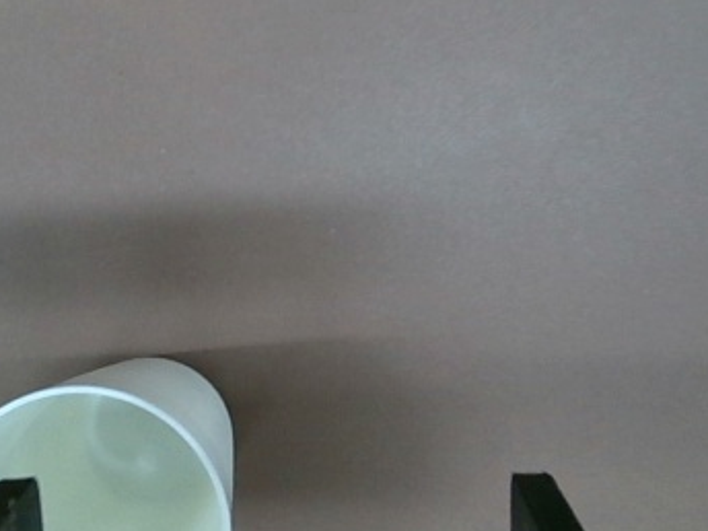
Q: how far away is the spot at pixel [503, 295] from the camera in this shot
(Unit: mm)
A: It's 279 mm away.
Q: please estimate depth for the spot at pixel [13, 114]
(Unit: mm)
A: It's about 270 mm away.
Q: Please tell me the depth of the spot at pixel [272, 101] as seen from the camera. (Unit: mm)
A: Maybe 271 mm.
